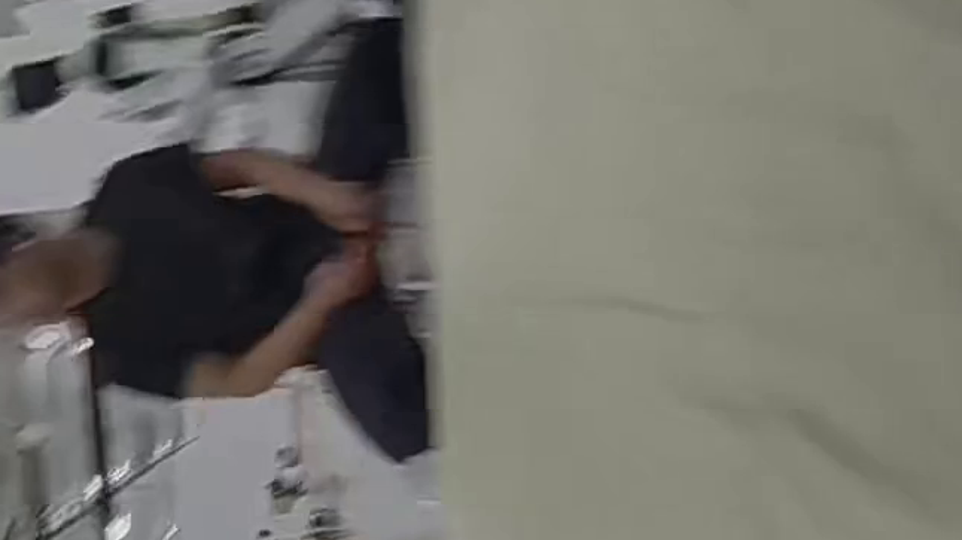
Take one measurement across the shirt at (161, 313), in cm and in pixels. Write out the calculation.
Physical size ≈ 41.6 cm
Edges: (121, 384), (228, 195)
Size in pixels = √((228 - 121)² + (384 - 195)²) = 217 px
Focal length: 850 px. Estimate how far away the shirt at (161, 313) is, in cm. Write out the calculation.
Depth = focal length · physical size / size in pixels = 850 · 41.6 / 217 = 162.9 cm
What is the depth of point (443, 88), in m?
0.877
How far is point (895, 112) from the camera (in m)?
0.236
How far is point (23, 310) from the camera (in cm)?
137.0
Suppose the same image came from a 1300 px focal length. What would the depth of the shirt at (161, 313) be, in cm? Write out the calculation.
Depth = focal length · physical size / size in pixels = 1300 · 41.6 / 217 = 249.2 cm
